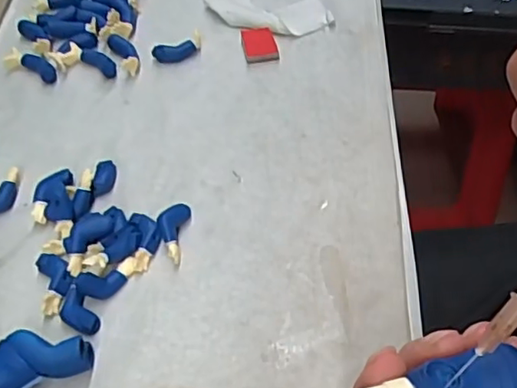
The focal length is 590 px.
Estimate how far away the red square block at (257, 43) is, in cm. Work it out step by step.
Edges: (241, 46), (277, 46)
Real size ≈ 2.0 cm
Apparent size = 277 - 241 = 36 px
Distance = focal length * real size / apparent size = 590 * 2.0 / 36 = 32.8 cm
